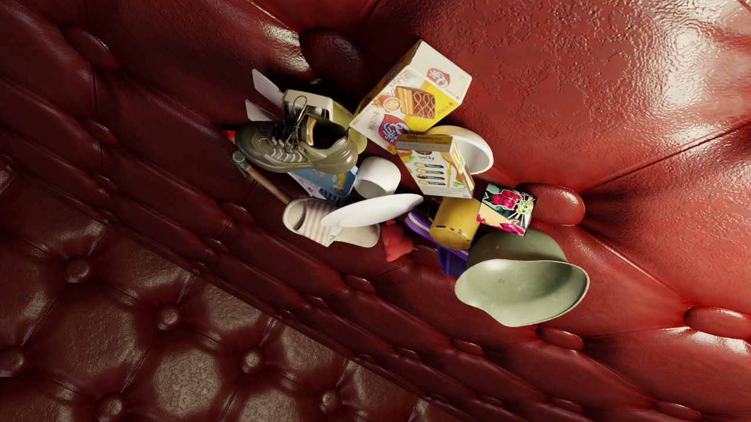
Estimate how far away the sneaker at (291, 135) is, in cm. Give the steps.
Edge pixels: (234, 143), (359, 146)
Physical size across the view ≈ 22.8 cm
Apparent size = √((359 − 234)² + (146 − 143)²) = 125 px
Focal length ≈ 540 px
Distance from the camera = focal length × physical size / apparent size = 540 × 22.8 / 125 = 98.5 cm
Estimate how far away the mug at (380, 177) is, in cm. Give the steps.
Edge pixels: (355, 177), (400, 177)
Physical size across the view ≈ 10.0 cm
Apparent size = 400 − 355 = 45 px
Distance from the camera = focal length × physical size / apparent size = 540 × 10.0 / 45 = 120.0 cm
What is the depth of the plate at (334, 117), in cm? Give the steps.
Edge pixels: (286, 91), (367, 139)
Physical size across the view ≈ 19.2 cm
Apparent size = √((367 − 286)² + (139 − 91)²) = 94 px
Distance from the camera = focal length × physical size / apparent size = 540 × 19.2 / 94 = 110.3 cm
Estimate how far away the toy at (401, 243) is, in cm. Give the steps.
Edge pixels: (386, 221), (402, 255)
Physical size across the view ≈ 9.9 cm
Apparent size = √((402 − 386)² + (255 − 221)²) = 38 px
Distance from the camera = focal length × physical size / apparent size = 540 × 9.9 / 38 = 140.7 cm
